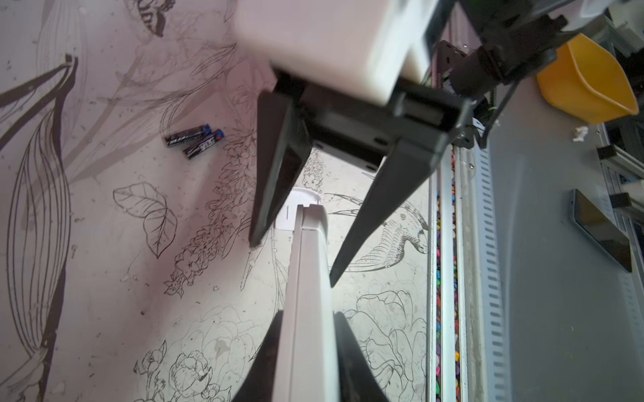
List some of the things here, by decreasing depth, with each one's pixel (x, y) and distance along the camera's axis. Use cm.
1. black battery: [206, 142]; 22.4 cm
2. black battery: [183, 136]; 21.8 cm

